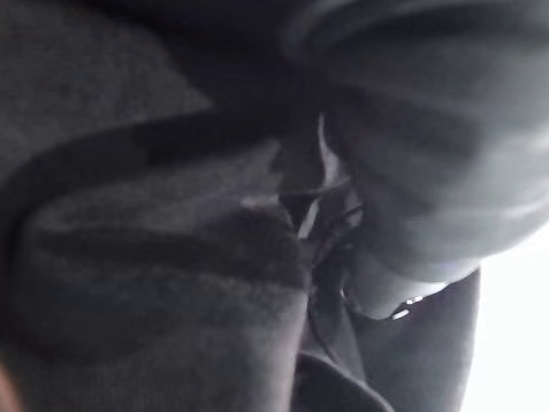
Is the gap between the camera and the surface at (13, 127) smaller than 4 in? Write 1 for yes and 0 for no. 1
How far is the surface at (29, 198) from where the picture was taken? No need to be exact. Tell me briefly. Its depth is about 3 in.
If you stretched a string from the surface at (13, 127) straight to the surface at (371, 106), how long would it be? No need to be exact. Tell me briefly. Somewhere around 3 in.
